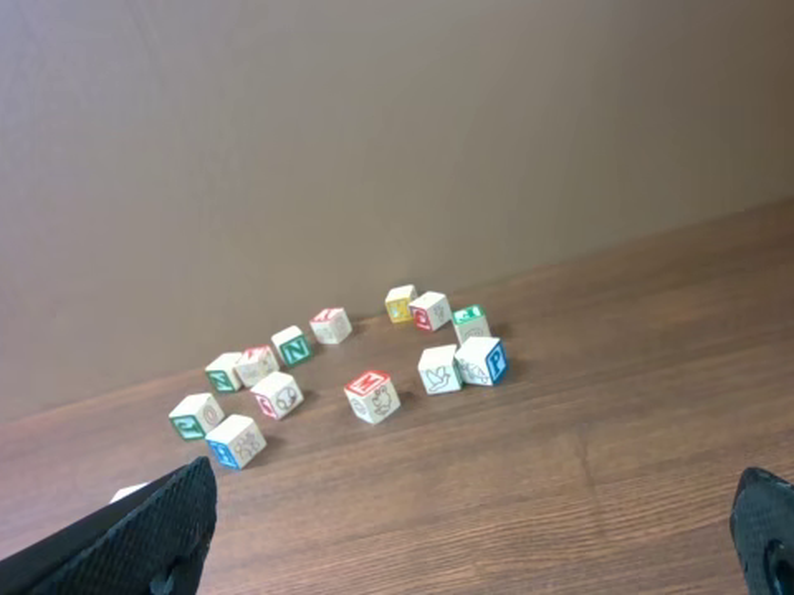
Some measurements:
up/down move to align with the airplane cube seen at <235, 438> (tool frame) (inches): 8.4 down
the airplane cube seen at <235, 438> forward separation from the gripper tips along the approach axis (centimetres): 27.3
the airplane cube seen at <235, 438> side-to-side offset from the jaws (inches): 7.7 left
